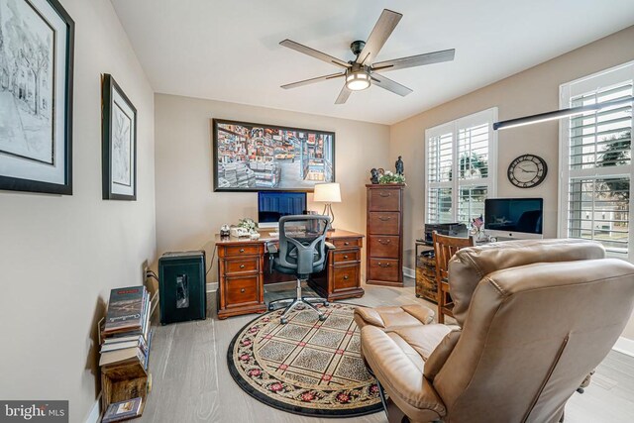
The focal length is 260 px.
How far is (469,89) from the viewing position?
10.9ft

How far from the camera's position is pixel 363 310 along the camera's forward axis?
1.90 metres

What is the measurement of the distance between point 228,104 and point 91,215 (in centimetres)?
265

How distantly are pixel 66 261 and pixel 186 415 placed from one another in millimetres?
1099

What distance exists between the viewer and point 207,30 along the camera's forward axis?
215cm

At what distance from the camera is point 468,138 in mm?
3482

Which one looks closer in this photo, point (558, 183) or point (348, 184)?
point (558, 183)

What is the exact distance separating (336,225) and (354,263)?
1045 mm

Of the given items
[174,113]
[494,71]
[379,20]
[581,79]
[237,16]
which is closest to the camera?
[379,20]

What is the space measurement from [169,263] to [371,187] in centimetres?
285

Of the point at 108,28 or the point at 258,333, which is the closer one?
the point at 108,28

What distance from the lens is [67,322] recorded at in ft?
4.03

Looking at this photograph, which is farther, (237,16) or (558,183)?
(558,183)

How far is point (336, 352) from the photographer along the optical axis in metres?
2.17

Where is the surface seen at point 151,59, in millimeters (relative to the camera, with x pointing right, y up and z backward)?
(-1663, 1519, -2600)

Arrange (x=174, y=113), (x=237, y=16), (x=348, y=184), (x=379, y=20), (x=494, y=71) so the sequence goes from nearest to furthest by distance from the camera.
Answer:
(x=379, y=20), (x=237, y=16), (x=494, y=71), (x=174, y=113), (x=348, y=184)

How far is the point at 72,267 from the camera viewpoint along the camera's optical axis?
1288mm

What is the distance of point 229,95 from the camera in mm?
3461

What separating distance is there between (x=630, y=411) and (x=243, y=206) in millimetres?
3911

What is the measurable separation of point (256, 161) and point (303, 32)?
1927 mm

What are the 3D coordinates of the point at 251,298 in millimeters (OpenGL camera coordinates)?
(-755, -999, -2973)

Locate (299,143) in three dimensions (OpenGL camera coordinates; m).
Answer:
(-0.27, 1.06, -4.03)

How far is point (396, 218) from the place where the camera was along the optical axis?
3.88 meters
